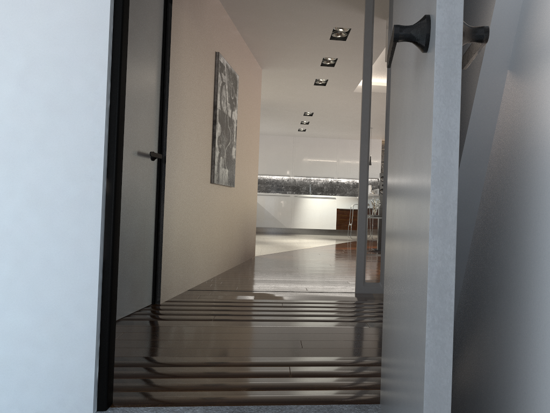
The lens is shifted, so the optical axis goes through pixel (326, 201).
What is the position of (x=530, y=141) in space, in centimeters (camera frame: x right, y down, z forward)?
(34, -10, 79)

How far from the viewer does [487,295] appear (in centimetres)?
101

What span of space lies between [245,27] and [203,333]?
346 cm

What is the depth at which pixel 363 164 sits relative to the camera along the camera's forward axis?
381cm

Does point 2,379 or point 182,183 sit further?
point 182,183

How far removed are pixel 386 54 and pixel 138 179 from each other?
7.19ft

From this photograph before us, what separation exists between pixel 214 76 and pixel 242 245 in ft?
6.93

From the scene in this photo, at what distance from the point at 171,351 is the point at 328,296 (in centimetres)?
164

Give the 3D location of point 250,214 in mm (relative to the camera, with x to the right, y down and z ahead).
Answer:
(-956, 156, 5913)

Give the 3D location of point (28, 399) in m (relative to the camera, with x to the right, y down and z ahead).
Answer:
(-0.92, 0.61, 1.45)

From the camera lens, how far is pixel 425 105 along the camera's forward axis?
0.79m

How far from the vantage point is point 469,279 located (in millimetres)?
1178

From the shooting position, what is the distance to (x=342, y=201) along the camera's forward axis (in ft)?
39.3

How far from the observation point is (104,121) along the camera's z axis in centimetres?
148

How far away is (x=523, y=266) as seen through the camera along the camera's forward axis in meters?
0.80

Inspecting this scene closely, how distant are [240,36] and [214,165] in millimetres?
1701

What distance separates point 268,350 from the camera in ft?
7.22

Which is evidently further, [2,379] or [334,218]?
[334,218]

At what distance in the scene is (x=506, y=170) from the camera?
3.00 ft

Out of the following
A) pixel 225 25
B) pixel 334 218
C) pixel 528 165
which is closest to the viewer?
pixel 528 165

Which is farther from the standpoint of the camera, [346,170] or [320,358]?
[346,170]

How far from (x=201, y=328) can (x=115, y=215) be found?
3.98 feet

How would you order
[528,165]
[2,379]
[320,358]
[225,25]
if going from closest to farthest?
1. [528,165]
2. [2,379]
3. [320,358]
4. [225,25]
